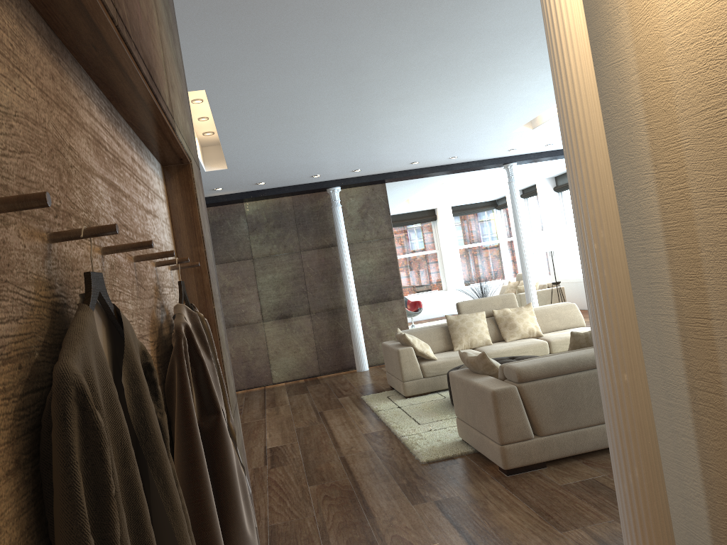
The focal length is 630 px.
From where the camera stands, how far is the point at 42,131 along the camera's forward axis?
0.96 m

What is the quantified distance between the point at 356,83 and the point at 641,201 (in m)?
2.96

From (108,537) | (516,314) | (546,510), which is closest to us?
(108,537)

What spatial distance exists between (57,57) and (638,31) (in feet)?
7.19

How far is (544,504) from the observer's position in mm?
3627

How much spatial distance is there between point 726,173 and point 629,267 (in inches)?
28.5

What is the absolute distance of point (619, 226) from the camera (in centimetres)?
243

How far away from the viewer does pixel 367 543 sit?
11.5 feet

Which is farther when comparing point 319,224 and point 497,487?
point 319,224

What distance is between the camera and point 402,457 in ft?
16.3

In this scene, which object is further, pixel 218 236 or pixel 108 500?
pixel 218 236

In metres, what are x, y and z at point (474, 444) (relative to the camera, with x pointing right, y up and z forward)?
(0.83, -1.29, 4.71)

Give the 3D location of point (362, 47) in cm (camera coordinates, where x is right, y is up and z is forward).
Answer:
(-1, 152, 426)

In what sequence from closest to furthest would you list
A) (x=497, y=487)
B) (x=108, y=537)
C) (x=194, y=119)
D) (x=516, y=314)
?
(x=108, y=537)
(x=497, y=487)
(x=194, y=119)
(x=516, y=314)

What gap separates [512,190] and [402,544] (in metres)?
7.77

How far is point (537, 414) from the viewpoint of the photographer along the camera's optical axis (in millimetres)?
4209

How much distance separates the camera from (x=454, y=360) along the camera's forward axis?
23.6 feet

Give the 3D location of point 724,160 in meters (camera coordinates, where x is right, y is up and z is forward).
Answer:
(1.22, 0.38, 2.13)

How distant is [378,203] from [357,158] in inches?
79.8

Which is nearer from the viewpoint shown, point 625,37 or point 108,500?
point 108,500

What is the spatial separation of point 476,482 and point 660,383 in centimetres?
181

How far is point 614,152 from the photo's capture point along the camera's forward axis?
2.76 m

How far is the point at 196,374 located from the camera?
65.5 inches
